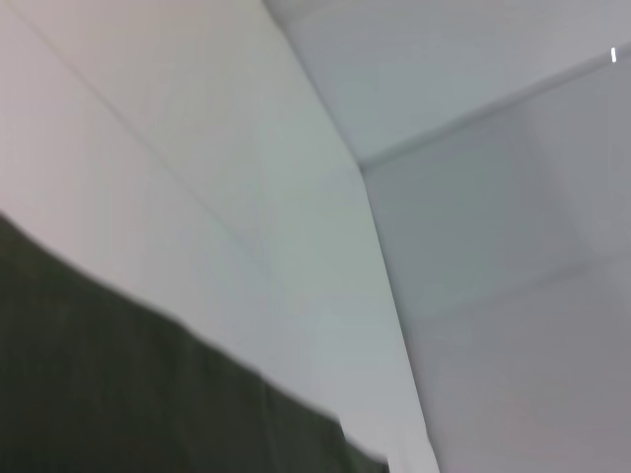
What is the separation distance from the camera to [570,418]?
903mm

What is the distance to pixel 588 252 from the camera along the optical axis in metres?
1.02

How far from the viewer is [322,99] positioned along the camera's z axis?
3.808 ft

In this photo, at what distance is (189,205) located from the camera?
0.44 m

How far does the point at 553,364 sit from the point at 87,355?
843mm

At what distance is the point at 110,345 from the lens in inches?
11.70

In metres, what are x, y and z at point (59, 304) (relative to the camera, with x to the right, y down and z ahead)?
(-0.112, 0.029, 0.274)

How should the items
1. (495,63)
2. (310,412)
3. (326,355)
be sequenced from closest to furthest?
(310,412)
(326,355)
(495,63)

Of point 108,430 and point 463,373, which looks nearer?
point 108,430

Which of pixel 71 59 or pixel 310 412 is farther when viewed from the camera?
pixel 310 412

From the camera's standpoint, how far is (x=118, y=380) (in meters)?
0.29

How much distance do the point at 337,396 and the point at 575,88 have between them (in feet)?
2.92

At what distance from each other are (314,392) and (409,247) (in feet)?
2.21

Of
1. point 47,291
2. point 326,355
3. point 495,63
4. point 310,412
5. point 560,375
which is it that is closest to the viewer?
point 47,291

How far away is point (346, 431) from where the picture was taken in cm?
58.7

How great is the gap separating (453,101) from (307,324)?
76.1 centimetres

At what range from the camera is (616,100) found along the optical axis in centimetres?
113.6

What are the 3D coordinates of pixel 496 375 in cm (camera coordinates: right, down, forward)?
(30.4, 22.0, 98.1)

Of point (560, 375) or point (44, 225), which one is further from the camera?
point (560, 375)

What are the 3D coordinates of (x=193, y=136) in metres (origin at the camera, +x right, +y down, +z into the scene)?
(-0.096, -0.087, 0.502)

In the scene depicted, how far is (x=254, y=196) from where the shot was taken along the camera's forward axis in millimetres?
589

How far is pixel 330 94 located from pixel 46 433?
3.259 ft

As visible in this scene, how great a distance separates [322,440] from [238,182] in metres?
0.24
